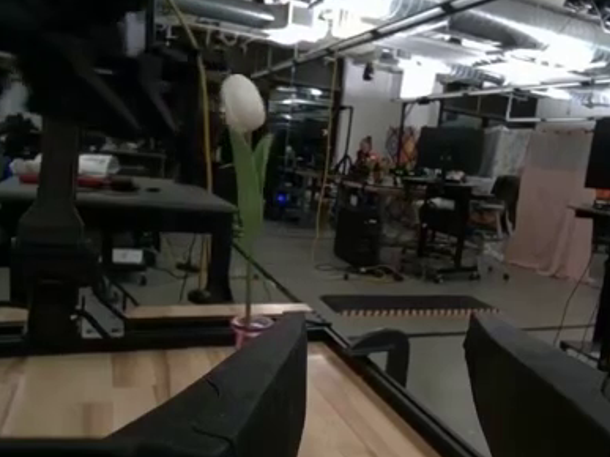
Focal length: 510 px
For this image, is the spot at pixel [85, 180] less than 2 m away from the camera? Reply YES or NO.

YES

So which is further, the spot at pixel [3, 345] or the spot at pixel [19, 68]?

the spot at pixel [3, 345]

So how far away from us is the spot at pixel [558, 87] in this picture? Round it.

5.16 m

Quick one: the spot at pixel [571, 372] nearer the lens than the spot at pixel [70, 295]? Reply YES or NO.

YES

